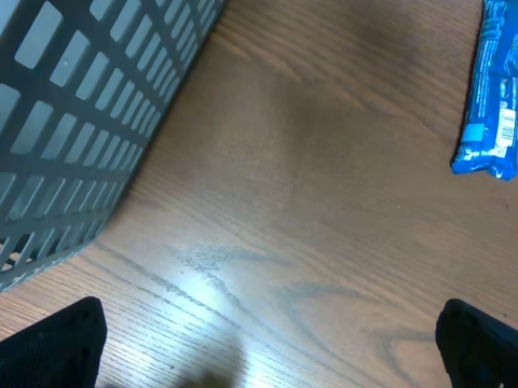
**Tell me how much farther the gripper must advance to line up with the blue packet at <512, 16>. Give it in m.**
0.329 m.

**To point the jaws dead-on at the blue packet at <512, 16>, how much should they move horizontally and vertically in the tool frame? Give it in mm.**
249 mm right; 80 mm up.

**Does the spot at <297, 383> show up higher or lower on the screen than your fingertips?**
Lower.

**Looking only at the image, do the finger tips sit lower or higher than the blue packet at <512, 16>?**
Lower.

